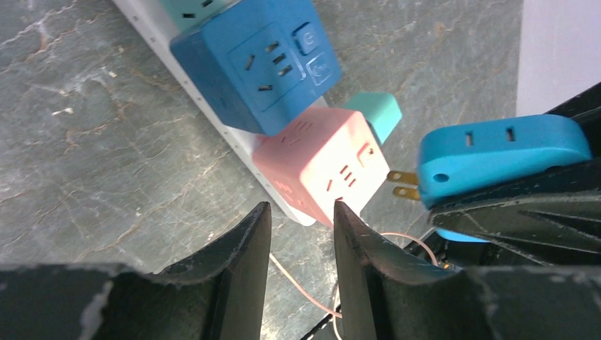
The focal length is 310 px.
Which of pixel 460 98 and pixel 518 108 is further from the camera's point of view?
pixel 518 108

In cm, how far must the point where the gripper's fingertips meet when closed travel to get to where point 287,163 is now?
4.1

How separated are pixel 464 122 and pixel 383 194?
0.199 metres

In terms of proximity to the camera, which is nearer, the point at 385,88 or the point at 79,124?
the point at 79,124

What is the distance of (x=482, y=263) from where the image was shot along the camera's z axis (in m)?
0.427

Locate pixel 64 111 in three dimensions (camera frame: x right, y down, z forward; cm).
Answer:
(-13.6, -3.4, 17.1)

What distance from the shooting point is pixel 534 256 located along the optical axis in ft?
0.402

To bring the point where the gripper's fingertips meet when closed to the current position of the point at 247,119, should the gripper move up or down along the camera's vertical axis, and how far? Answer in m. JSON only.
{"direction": "up", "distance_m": 0.044}

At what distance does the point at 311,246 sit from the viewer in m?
0.313

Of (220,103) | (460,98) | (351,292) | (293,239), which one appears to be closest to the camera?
(351,292)

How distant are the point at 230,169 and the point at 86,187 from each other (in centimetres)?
9.4

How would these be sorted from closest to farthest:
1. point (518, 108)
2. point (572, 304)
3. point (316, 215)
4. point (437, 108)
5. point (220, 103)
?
point (572, 304) < point (220, 103) < point (316, 215) < point (437, 108) < point (518, 108)

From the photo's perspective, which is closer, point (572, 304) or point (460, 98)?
point (572, 304)

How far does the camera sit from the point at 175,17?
0.167m

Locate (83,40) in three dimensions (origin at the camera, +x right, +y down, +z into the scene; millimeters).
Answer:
(-124, -73, 170)

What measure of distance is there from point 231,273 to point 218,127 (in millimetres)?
167

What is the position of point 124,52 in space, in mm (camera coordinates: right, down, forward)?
(-109, -71, 182)

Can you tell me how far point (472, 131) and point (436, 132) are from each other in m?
0.013

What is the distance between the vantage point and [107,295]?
0.107 ft

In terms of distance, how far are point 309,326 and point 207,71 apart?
0.972 feet

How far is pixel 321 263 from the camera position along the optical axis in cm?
32.7

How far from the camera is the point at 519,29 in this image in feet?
1.694

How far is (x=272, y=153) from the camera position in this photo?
19.9cm

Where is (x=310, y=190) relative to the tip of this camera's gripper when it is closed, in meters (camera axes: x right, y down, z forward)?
(0.005, -0.008, 0.027)

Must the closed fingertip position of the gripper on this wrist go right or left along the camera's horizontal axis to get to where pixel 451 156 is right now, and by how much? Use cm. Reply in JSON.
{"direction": "right", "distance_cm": 5.5}

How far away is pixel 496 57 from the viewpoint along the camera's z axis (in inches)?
18.99

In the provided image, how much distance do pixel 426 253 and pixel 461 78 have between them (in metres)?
0.257
